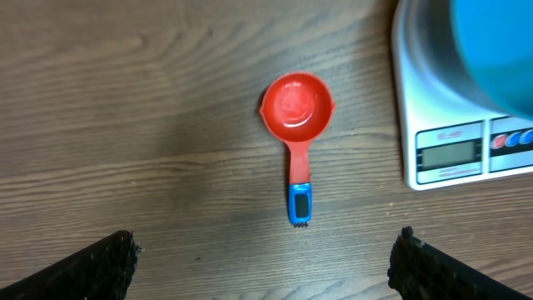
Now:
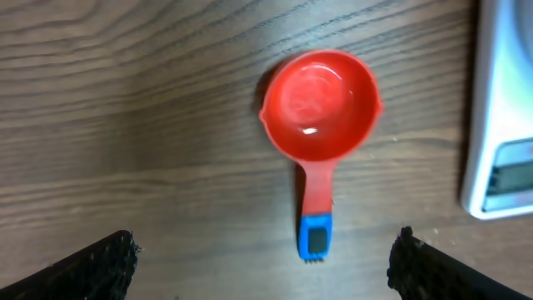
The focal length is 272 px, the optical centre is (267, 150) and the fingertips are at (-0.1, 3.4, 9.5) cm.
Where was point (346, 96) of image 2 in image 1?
[313, 100]
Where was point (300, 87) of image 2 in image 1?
[285, 96]
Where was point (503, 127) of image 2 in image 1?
[418, 120]
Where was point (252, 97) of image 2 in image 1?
[255, 105]
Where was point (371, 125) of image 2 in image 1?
[331, 116]
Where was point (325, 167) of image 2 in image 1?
[303, 146]
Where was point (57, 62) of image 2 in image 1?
[137, 84]
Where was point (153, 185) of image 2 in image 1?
[188, 165]
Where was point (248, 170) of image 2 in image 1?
[253, 155]
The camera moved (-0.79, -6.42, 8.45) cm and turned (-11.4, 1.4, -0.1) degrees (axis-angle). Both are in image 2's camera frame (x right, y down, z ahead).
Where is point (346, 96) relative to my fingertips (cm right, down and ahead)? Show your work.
Same point in image 1: (313, 100)
Lens distortion: small
Without the rotation = (313, 100) rotated by (11.4, -1.4, 0.1) degrees = (309, 42)
Shift in y = 42 - 96 = -54 px
Pixels from centre = 42 - 150 = -108 px
Depth = (focal length * move down - pixels from centre * move ahead) / shift = (272 * (-6.42) - (-108) * 8.45) / (-54) = (-1746.24 - (-912.6)) / (-54) = -833.64 / (-54) = 15.4 cm
Right of the camera = (x - centre x) * depth / focal length = (346 - 267) * 15.4 / 272 = 4.5 cm
Down from the camera = (y - centre y) * depth / focal length = (96 - 150) * 15.4 / 272 = -3.1 cm
From the fingertips = (right, down, depth) - fingertips = (4.5, -3.1, 15.4) - (-0.1, 3.4, 9.5) = (4.6, -6.5, 5.9) cm
Between the fingers? no
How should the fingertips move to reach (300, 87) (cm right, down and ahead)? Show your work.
Same point in image 1: (285, 96)
Lens distortion: small
Without the rotation = (285, 96) rotated by (11.4, -1.4, 0.1) degrees = (279, 37)
Shift in y = 37 - 87 = -50 px
Pixels from centre = 37 - 150 = -113 px
Depth = (focal length * move down - pixels from centre * move ahead) / shift = (272 * (-6.42) - (-113) * 8.45) / (-50) = (-1746.24 - (-954.85)) / (-50) = -791.39 / (-50) = 15.8 cm
Right of the camera = (x - centre x) * depth / focal length = (300 - 267) * 15.8 / 272 = 1.9 cm
Down from the camera = (y - centre y) * depth / focal length = (87 - 150) * 15.8 / 272 = -3.7 cm
From the fingertips = (right, down, depth) - fingertips = (1.9, -3.7, 15.8) - (-0.1, 3.4, 9.5) = (2.0, -7.1, 6.3) cm
Between the fingers? no
